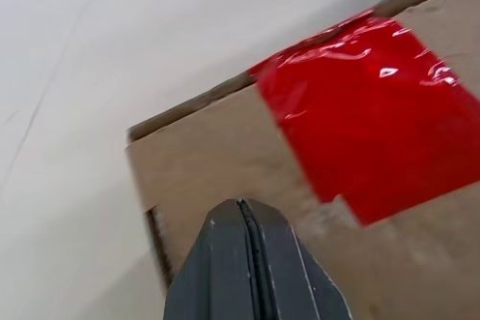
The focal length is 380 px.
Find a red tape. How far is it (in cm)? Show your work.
Position in the image: (386, 133)
Endpoints: (298, 159), (458, 79)
Size in the image = sqrt((458 - 298)**2 + (159 - 79)**2) = 179 px
Physical size ~ 4.7 cm
Distance = focal length * physical size / size in the image = 380 * 4.7 / 179 = 10.0 cm
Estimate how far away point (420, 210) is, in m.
0.085
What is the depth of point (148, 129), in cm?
13.3
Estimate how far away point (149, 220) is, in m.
0.115
